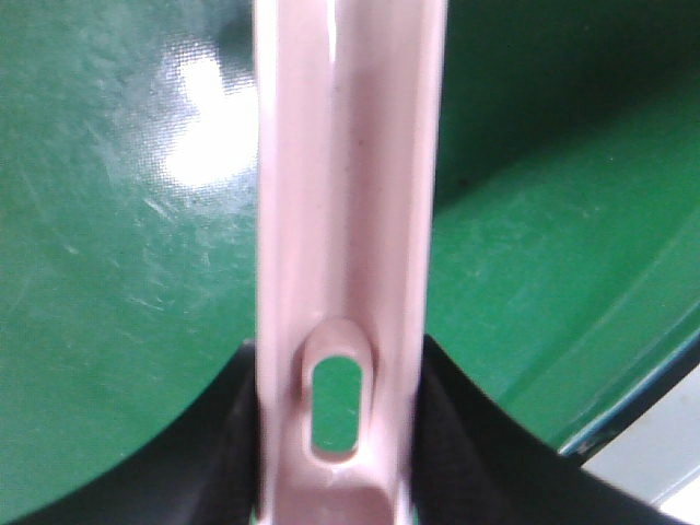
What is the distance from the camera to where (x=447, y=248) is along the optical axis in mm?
189

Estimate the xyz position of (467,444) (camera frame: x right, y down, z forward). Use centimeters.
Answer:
(2.0, 3.1, 8.1)

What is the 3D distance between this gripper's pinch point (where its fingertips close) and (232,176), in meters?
0.085

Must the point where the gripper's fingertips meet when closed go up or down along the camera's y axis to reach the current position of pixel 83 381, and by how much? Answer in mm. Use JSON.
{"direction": "down", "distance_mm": 30}

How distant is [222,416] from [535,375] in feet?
0.547

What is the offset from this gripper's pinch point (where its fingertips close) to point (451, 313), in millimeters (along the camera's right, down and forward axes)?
(43, -2, 82)

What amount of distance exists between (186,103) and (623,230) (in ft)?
0.485

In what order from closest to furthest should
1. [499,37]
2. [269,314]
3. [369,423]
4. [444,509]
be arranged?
[444,509], [369,423], [269,314], [499,37]

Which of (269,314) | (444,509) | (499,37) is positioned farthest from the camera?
(499,37)

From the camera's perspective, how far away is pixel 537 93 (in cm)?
16.1

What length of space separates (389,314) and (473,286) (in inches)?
3.77

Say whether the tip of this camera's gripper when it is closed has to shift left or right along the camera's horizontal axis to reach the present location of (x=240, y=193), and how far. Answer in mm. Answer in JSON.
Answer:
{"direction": "left", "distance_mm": 33}

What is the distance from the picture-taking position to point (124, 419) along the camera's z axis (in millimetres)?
241

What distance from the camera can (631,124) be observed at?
0.537 feet

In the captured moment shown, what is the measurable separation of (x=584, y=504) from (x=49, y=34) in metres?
0.172

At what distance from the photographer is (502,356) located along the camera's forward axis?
0.695ft

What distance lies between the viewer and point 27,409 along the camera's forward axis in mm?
240

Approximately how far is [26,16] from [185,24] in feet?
0.150

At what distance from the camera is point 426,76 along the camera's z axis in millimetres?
106

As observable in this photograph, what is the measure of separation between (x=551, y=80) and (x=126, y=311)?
169mm

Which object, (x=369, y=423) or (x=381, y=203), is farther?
(x=381, y=203)

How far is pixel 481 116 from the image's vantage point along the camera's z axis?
0.542 ft

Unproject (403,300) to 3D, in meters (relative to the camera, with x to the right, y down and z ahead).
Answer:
(0.013, 0.012, 0.104)

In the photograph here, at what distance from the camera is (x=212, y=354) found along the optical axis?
0.219 metres

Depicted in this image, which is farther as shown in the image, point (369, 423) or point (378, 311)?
point (378, 311)

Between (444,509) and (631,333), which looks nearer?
(444,509)

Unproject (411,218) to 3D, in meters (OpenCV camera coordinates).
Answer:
(0.015, -0.004, 0.104)
